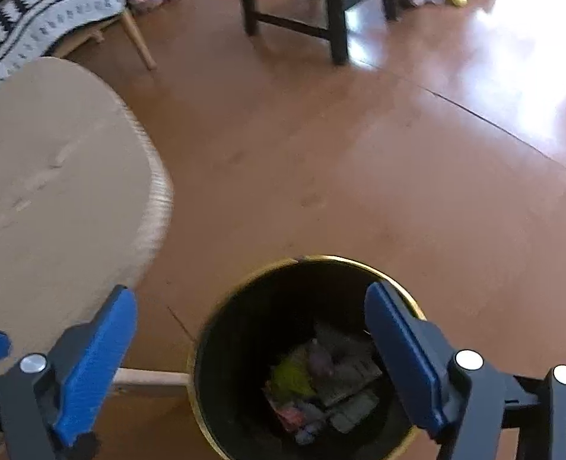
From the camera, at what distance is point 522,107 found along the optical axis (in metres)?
0.759

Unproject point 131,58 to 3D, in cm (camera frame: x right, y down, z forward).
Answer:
(-60.0, -67.9, 124.6)

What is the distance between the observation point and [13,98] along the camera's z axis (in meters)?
0.382

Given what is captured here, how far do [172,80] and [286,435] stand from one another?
106.5cm

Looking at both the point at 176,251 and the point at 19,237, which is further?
the point at 176,251

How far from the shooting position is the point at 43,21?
728mm

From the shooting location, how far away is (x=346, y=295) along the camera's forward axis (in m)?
0.442

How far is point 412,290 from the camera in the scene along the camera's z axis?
605 mm

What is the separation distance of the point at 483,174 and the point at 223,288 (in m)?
0.587

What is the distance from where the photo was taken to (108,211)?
0.233 meters

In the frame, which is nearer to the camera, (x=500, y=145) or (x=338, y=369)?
(x=338, y=369)

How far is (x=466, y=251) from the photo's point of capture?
0.618m

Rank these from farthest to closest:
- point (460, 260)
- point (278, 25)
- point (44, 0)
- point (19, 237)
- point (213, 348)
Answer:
point (278, 25), point (44, 0), point (460, 260), point (213, 348), point (19, 237)

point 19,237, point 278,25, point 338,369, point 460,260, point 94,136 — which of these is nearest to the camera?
point 19,237

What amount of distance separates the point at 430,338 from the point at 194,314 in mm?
623

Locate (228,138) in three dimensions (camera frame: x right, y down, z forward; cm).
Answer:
(-13.7, -23.0, 88.6)

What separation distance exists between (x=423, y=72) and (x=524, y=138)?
33.9 cm

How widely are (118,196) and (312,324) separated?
1.233ft

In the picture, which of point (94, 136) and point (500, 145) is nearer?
point (94, 136)

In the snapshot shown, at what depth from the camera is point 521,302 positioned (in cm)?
54.5

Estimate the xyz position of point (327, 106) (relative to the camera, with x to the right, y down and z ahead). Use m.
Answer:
(0.116, -0.307, 0.875)

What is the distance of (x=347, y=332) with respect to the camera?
0.526 metres

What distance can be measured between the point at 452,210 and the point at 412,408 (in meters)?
0.665
